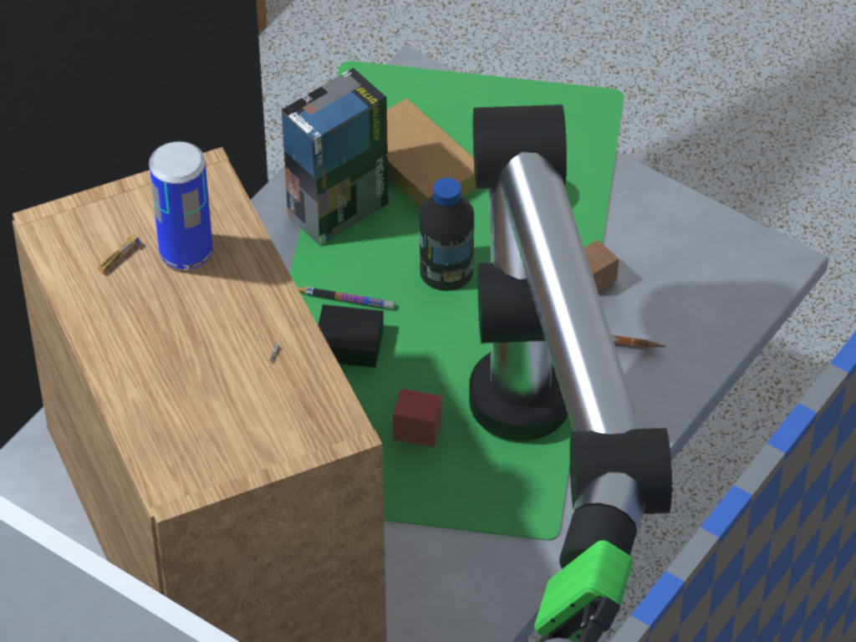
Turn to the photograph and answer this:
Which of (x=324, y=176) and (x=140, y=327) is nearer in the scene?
(x=140, y=327)

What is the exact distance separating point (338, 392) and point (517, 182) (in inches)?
13.72

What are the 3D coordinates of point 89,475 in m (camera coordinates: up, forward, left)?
(-0.156, 2.911, 0.342)

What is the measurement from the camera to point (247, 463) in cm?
265.8

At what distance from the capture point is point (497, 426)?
3079mm

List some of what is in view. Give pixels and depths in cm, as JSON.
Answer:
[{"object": "bolt", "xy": [120, 252], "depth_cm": 281.1}]

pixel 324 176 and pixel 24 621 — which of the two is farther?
pixel 324 176

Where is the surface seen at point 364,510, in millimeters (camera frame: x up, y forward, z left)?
(-180, 2739, 61)

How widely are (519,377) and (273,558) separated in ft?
1.395

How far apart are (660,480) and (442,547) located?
0.328 meters

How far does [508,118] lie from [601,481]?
0.417 m

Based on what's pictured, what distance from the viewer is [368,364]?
10.345ft

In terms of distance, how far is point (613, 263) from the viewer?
3.210m

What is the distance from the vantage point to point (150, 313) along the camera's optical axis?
277.3 centimetres

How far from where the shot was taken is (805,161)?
14.562 feet

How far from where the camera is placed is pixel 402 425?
10.074 ft

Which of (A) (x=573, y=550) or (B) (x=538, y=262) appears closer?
(A) (x=573, y=550)

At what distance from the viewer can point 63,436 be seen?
301.0cm
